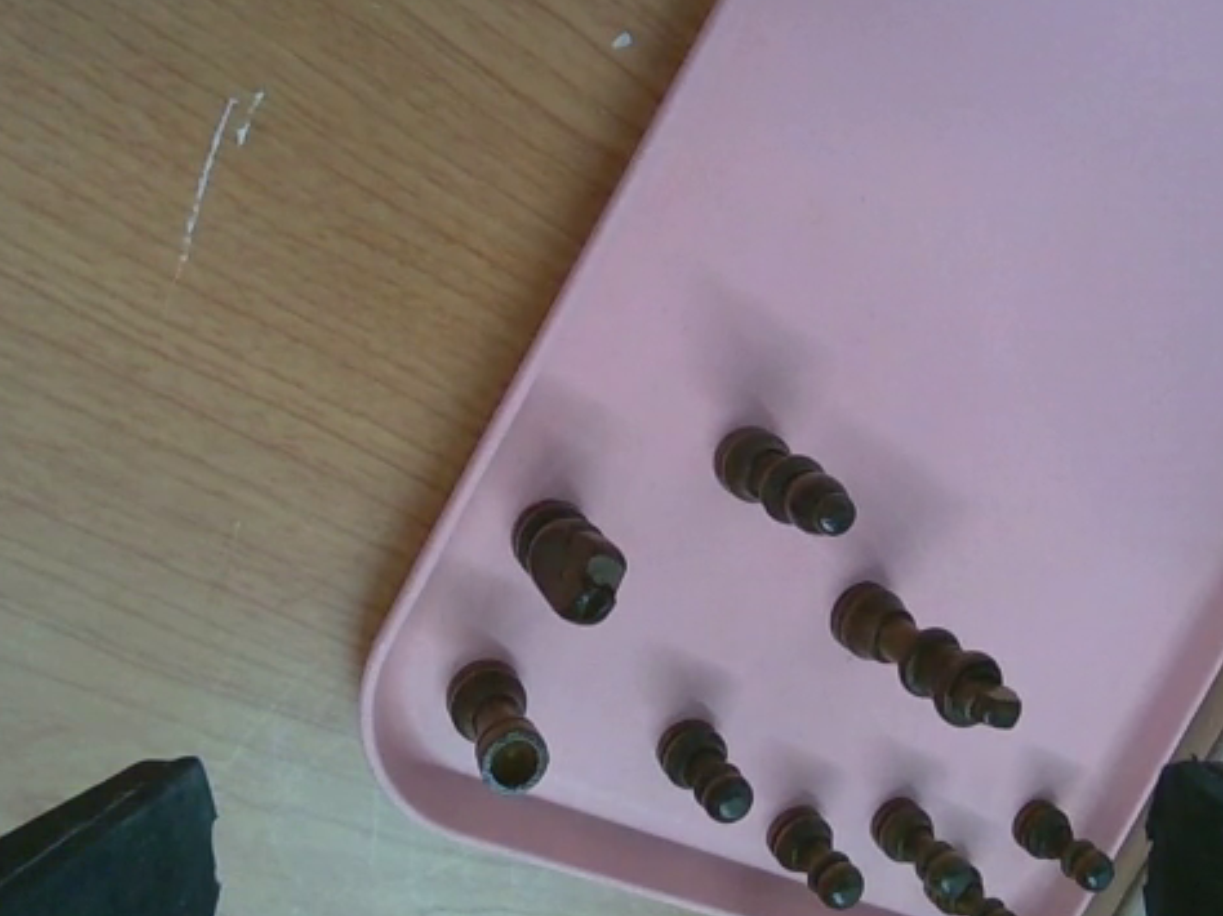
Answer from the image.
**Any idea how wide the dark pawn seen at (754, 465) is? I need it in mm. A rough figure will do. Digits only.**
14

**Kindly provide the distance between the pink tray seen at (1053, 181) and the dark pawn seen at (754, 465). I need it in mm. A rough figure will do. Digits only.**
105

